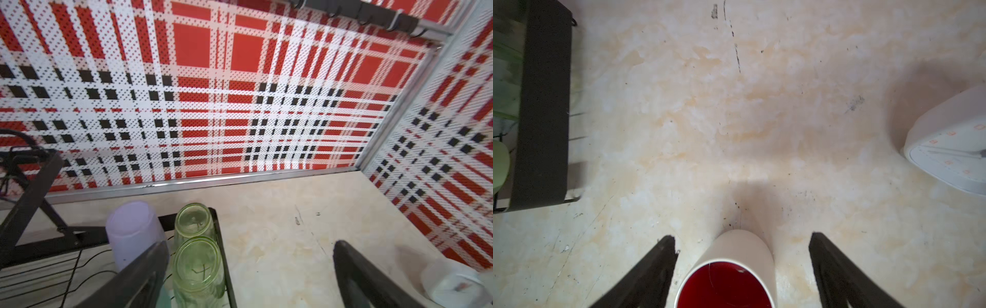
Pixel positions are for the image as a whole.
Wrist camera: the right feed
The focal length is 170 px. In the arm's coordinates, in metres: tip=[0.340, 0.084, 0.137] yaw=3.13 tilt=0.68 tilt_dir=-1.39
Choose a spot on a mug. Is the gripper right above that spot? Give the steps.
Mug: pixel (727, 283)
Spot straight below the gripper: (757, 215)
Offset right in the image: about -0.037 m
Offset up in the image: about -0.074 m
Image right, in the arm's axes = (cos(yaw), sin(yaw)) = (cos(3.13), sin(3.13)) = (-1.000, 0.012)
Image up, in the arm's axes = (-sin(yaw), cos(yaw)) = (-0.012, -1.000)
Move = offset right * image right + offset up * image up = -0.037 * (-1.000, 0.012) + (-0.074) * (-0.012, -1.000) = (0.038, 0.074) m
Target = tip + move = (0.340, 0.084) + (0.038, 0.074) = (0.378, 0.158) m
Distance to move = sqrt(0.038^2 + 0.074^2) = 0.083 m
Lined up (within 0.02 m)? 0.083 >= 0.02, so no
